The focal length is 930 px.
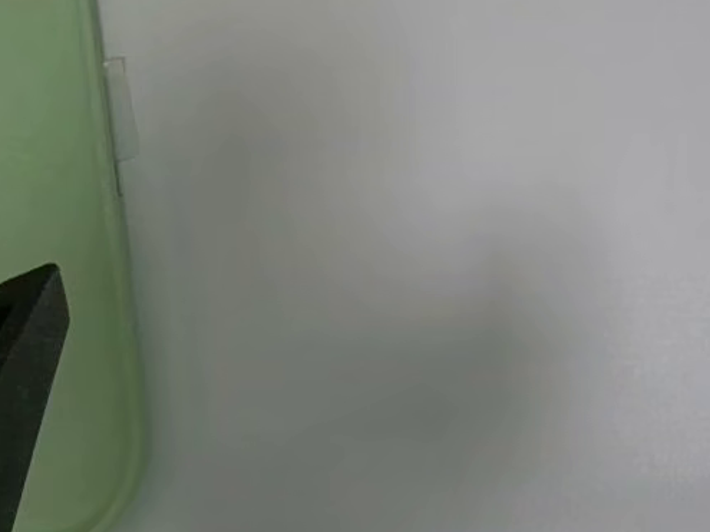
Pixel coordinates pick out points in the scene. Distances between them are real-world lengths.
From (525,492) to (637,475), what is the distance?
0.092 ft

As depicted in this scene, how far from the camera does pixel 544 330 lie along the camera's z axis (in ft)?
0.79

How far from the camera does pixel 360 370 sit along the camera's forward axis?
0.815 feet

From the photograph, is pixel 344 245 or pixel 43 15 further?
pixel 43 15

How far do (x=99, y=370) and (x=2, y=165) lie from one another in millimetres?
69

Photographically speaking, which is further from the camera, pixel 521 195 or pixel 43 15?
pixel 43 15

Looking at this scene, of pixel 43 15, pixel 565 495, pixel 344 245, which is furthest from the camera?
pixel 43 15

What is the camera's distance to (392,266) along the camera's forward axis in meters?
0.25

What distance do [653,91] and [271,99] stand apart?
10.3cm

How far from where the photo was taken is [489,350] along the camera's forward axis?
9.58 inches

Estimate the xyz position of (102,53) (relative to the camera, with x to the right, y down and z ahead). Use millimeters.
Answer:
(-74, -62, 276)

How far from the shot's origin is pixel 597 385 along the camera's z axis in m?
0.24

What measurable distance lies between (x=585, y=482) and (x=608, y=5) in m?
0.13

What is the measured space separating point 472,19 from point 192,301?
4.29 inches

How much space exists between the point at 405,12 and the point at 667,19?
0.07 meters

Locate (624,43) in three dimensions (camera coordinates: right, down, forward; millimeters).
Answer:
(71, -58, 251)

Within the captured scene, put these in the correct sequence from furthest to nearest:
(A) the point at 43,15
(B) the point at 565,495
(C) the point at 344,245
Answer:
(A) the point at 43,15 > (C) the point at 344,245 > (B) the point at 565,495

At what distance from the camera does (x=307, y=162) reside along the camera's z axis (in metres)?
0.26

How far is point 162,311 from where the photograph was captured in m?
0.26

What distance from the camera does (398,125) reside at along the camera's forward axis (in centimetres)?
25.8

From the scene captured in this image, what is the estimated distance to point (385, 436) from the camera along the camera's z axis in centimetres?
24.4

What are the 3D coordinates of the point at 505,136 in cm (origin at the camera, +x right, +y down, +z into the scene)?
(4.0, -3.4, 25.2)
